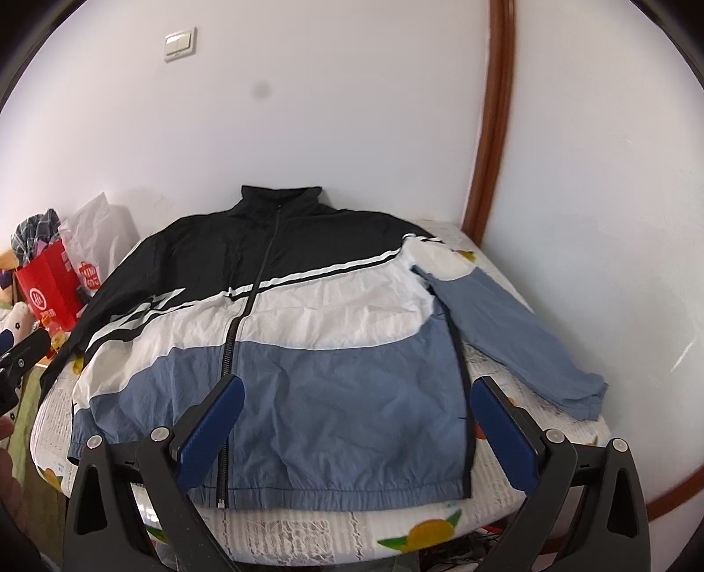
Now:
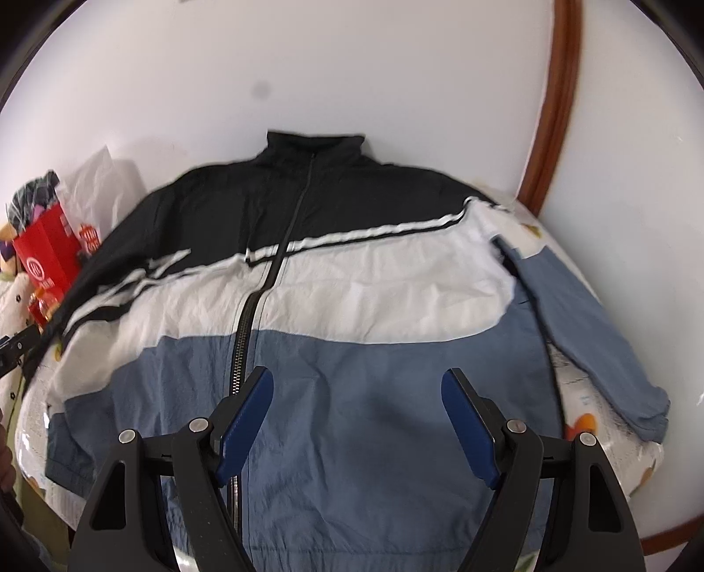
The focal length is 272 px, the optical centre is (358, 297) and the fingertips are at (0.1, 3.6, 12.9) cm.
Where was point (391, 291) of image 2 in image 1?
[332, 313]
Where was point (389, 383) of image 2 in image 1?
[330, 374]
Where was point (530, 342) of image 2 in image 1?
[443, 345]
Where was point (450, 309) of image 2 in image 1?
[379, 323]
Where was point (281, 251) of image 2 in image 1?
[255, 288]
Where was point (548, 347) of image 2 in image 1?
[463, 347]
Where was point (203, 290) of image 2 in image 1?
[199, 317]
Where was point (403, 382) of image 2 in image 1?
[340, 373]
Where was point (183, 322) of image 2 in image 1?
[186, 338]
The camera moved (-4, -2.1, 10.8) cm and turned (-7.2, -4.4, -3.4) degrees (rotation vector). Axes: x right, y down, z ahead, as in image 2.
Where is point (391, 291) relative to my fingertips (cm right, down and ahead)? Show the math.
Same point in image 1: (332, 313)
Lens distortion: small
Corrected for the turn = (332, 313) rotated by (7.2, 4.4, 3.4) degrees = (353, 278)
Disparity in x = 353 - 391 = -38 px
Pixels from centre = 353 - 358 = -5 px
Depth = (focal length * move right - pixels from centre * move ahead) / disparity = (272 * (-4) - (-5) * 10.8) / (-38) = (-1088 - (-54)) / (-38) = -1034 / (-38) = 27.2 cm
Right of the camera = (x - centre x) * depth / focal length = (391 - 358) * 27.2 / 272 = 3.3 cm
Down from the camera = (y - centre y) * depth / focal length = (291 - 297) * 27.2 / 272 = -0.6 cm
Offset = (right, down, depth) - fingertips = (3.3, -0.6, 27.2) - (0.1, 3.6, 12.9) = (3.2, -4.2, 14.3) cm
Is that point where the fingertips would close? no
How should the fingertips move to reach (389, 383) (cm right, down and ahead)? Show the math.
Same point in image 1: (330, 374)
Lens distortion: small
Corrected for the turn = (330, 374) rotated by (7.2, 4.4, 3.4) degrees = (348, 337)
Disparity in y = 337 - 383 = -46 px
Pixels from centre = 337 - 297 = 40 px
Depth = (focal length * move down - pixels from centre * move ahead) / disparity = (272 * (-2.1) - 40 * 10.8) / (-46) = (-571.2 - 432) / (-46) = -1003.2 / (-46) = 21.8 cm
Right of the camera ~ 2.5 cm
Down from the camera ~ 7.1 cm
Offset = (right, down, depth) - fingertips = (2.5, 7.1, 21.8) - (0.1, 3.6, 12.9) = (2.4, 3.5, 8.9) cm
Is that point where the fingertips would close? no
